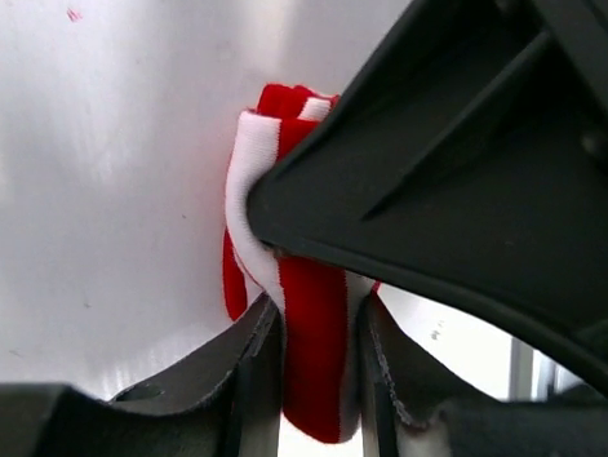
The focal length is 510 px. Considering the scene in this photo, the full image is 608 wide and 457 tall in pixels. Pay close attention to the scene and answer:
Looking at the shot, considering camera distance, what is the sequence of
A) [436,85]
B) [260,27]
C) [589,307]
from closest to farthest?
[589,307]
[436,85]
[260,27]

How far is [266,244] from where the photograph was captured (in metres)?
0.12

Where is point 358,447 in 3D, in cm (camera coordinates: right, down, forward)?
(2.1, 8.5, 19.3)

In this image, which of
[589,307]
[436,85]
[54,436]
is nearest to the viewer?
[54,436]

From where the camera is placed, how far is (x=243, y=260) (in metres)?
0.13

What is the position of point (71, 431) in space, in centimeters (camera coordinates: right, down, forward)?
(-1.8, 1.6, 4.0)

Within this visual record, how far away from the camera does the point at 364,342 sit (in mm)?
110

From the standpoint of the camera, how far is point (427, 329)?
19.8cm

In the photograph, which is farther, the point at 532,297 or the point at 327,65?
the point at 327,65

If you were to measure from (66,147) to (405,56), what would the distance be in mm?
86

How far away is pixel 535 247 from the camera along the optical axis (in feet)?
0.25

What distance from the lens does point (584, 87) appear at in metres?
0.07

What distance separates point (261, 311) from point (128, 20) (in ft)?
0.26

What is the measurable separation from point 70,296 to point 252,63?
8.0 centimetres

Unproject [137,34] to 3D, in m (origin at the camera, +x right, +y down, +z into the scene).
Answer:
(-0.042, -0.049, 0.131)

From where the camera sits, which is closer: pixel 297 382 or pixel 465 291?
pixel 465 291

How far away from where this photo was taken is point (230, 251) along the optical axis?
148mm

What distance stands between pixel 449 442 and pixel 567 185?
55 mm

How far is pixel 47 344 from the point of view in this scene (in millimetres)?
136

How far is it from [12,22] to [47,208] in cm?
4.3

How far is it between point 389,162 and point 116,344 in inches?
3.70

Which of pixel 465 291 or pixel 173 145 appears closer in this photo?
pixel 465 291

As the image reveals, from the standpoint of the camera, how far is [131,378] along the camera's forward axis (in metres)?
0.15
